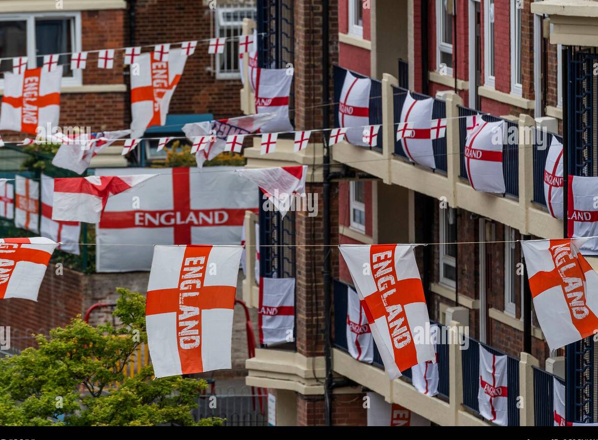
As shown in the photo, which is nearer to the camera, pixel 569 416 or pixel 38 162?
pixel 569 416

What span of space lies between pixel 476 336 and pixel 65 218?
21.2 ft

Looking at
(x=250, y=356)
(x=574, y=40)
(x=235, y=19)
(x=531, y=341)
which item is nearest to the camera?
(x=574, y=40)

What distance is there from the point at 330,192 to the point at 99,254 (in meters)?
8.78

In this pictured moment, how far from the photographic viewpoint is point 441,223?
27840mm

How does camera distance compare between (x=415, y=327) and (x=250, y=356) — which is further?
(x=250, y=356)

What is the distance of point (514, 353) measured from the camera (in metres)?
25.1

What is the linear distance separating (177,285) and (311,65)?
8523 millimetres

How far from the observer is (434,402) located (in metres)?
25.2

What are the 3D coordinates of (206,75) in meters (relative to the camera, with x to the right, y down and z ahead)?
(-2.27, -3.56, 42.88)

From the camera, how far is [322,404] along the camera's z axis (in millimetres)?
29053

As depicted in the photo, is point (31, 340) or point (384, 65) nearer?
point (384, 65)

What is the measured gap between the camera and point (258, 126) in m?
28.6

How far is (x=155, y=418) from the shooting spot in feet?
77.4

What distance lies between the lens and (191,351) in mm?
21113

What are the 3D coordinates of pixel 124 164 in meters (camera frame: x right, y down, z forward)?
(-3.92, -1.25, 39.05)

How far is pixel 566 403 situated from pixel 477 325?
543 centimetres

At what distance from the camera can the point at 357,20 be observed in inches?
1185

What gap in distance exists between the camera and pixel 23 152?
38.4m

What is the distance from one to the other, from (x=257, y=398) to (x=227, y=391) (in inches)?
24.2

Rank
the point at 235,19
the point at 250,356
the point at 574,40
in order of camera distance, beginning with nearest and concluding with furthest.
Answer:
the point at 574,40 → the point at 250,356 → the point at 235,19

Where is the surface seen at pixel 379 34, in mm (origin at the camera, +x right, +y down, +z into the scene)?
(1319, -3059, 28722)

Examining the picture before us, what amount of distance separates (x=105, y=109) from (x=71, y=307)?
666 cm
